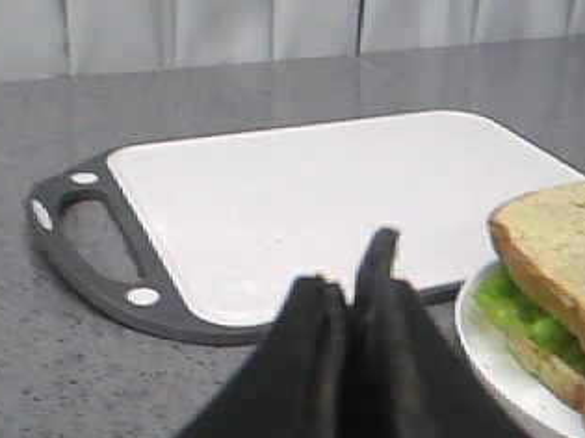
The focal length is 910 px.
In camera coordinates, the spot at pixel (197, 43) has a depth of 83 cm.
Looking at the spot at pixel (116, 262) and the spot at pixel (563, 334), what sits nearer the lens is the spot at pixel (563, 334).
Checking the spot at pixel (485, 203) against the spot at pixel (389, 322), the farther from the camera turns out to be the spot at pixel (485, 203).
Comparing the spot at pixel (73, 225) with the spot at pixel (15, 349), the object at greater depth is the spot at pixel (73, 225).
The straight-line distance between the spot at pixel (485, 203) and the spot at pixel (389, 322) is 48 cm.
